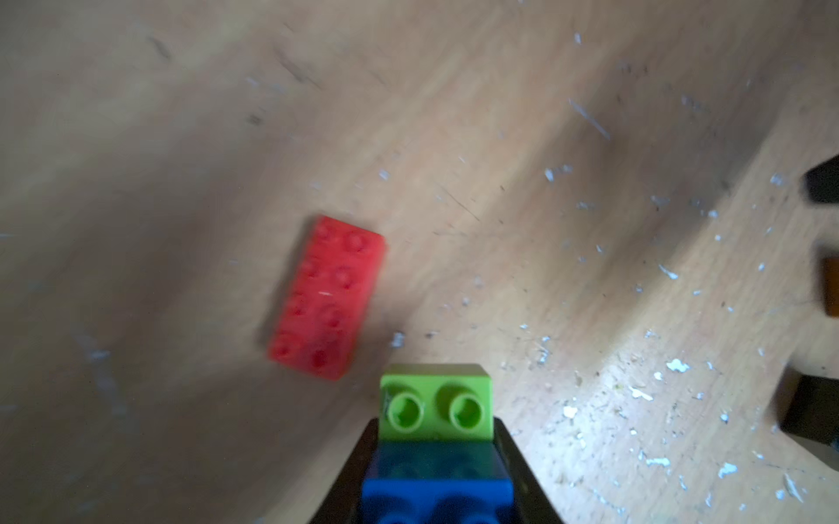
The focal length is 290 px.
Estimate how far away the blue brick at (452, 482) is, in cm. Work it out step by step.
Actual size ≈ 3.2 cm
Edge pixels: (363, 482), (511, 482)
Size in the image = 511 - 363 = 148 px
Distance = focal length · actual size / size in the image = 290 · 3.2 / 148 = 6.3 cm
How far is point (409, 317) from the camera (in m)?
0.147
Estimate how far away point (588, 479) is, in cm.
14.0
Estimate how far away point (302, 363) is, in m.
0.124
